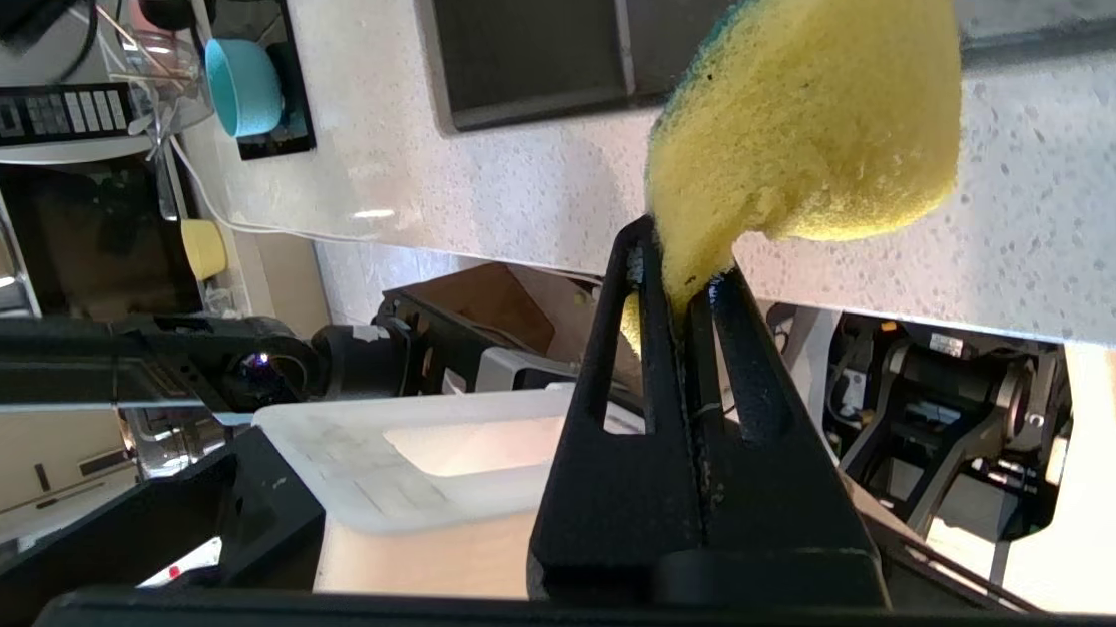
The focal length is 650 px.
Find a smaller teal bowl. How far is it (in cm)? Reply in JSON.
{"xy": [242, 79], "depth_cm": 79.5}
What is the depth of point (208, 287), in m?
1.42
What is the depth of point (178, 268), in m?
1.44
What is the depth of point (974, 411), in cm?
100.1
